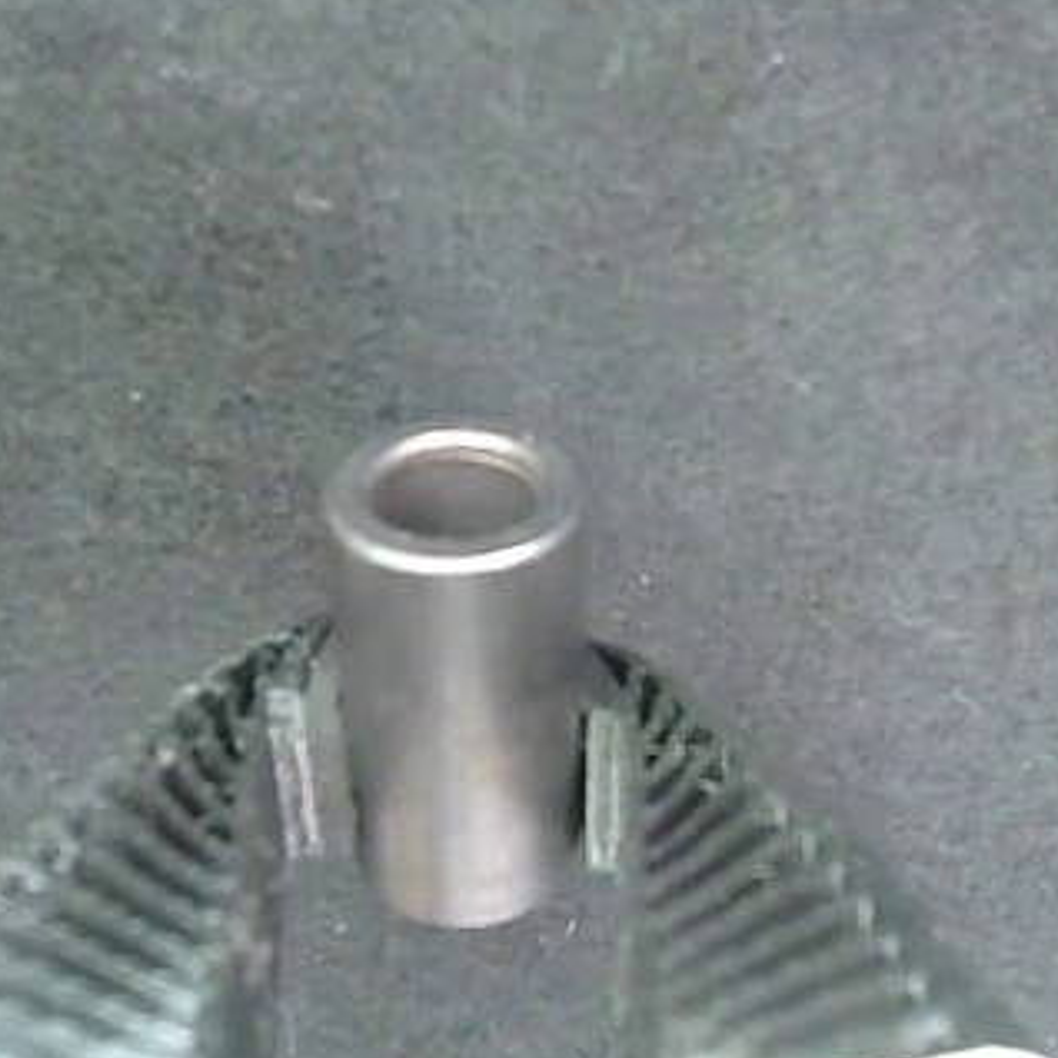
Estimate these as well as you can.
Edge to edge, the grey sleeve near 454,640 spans 0.8 inches.
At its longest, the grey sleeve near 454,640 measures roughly 1.5 inches.
